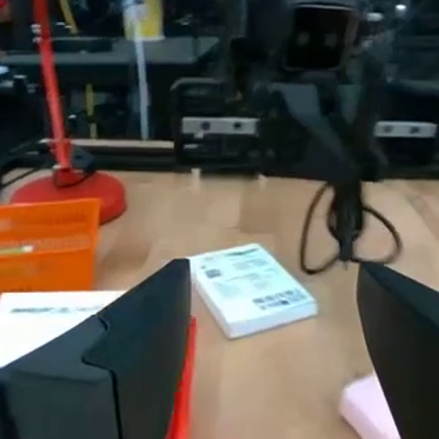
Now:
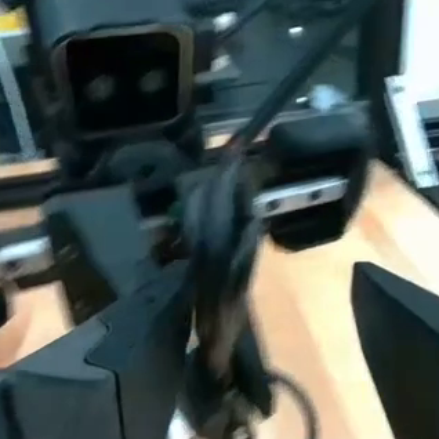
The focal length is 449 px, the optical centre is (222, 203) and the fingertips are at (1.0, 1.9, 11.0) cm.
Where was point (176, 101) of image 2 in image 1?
[340, 56]
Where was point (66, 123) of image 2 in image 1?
[279, 59]
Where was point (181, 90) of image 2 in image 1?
[345, 50]
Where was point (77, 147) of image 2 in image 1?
[281, 72]
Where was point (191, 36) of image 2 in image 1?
[358, 19]
